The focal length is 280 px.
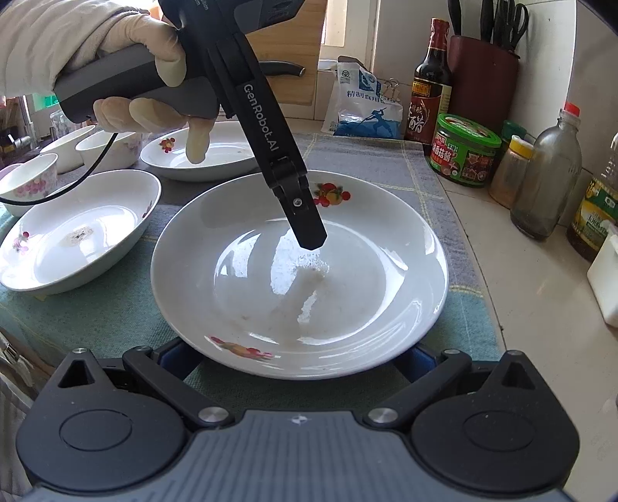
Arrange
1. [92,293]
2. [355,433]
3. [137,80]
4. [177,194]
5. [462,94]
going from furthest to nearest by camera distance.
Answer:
[462,94] > [177,194] > [92,293] > [137,80] > [355,433]

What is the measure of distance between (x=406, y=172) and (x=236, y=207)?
0.838 feet

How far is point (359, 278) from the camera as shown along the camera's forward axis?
0.175 meters

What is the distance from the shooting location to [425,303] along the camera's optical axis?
13.3 cm

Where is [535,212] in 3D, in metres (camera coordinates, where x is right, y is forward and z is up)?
(0.277, 0.249, 0.061)

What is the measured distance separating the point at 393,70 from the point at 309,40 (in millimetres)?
173

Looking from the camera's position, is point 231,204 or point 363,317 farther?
point 231,204

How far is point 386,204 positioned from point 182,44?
0.574 feet

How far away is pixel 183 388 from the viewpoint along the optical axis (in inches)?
2.58

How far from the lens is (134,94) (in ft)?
0.472

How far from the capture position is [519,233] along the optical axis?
0.271 meters

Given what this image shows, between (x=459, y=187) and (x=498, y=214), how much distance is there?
0.071 meters

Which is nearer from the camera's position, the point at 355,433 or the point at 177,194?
the point at 355,433

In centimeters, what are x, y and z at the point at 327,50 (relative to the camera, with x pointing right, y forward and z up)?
(6.4, 51.8, 48.6)

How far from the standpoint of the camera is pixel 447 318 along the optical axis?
0.175 metres

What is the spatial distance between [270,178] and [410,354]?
100mm

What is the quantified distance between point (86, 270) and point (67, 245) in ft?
0.320

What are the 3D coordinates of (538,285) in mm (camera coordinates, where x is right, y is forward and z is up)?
(229, 205, -20)

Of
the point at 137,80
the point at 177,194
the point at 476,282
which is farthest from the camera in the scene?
the point at 177,194

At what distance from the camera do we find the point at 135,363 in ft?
0.244

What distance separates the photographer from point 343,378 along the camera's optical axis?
0.139m

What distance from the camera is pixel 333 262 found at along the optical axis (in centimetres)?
18.6
